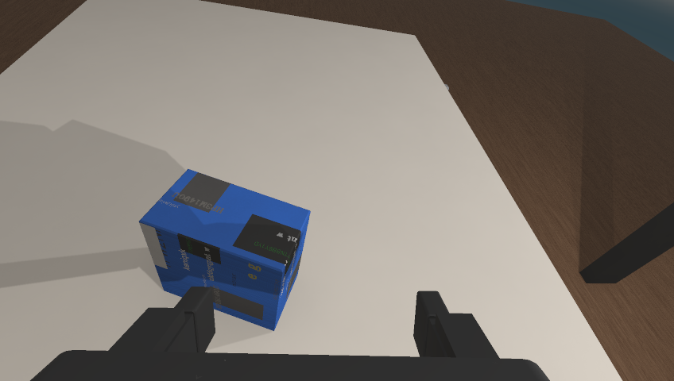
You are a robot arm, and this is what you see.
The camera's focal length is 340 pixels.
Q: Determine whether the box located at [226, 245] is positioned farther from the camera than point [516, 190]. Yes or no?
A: no
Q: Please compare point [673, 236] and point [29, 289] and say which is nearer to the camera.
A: point [29, 289]
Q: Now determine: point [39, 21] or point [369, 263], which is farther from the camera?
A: point [39, 21]
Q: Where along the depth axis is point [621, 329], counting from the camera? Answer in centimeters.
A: ~123.6 centimeters
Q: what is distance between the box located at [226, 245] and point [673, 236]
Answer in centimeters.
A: ~153.2 centimeters
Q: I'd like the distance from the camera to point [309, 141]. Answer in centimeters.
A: ~36.6 centimeters
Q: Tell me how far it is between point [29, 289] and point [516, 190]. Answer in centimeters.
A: ~182.6 centimeters
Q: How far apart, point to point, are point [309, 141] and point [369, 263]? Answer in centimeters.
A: ~15.6 centimeters
